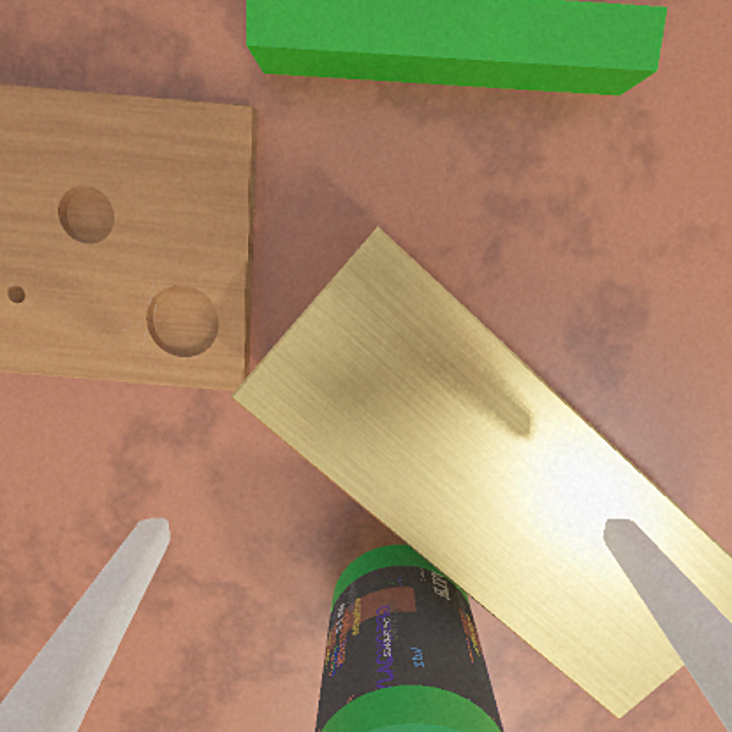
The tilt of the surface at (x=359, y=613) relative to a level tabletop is 90 degrees.
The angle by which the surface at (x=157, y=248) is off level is 0 degrees.
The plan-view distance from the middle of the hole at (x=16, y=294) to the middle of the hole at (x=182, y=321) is 58 mm.
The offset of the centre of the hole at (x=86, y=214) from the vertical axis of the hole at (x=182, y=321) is 47 mm.
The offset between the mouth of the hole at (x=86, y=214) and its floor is 5 mm.
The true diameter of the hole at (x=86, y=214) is 19 mm.
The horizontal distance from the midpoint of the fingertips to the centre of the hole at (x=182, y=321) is 83 mm.
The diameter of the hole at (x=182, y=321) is 26 mm.
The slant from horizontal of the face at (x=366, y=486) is 0 degrees.
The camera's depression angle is 78 degrees.
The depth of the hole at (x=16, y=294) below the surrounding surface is 5 mm.
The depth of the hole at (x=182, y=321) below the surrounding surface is 5 mm.
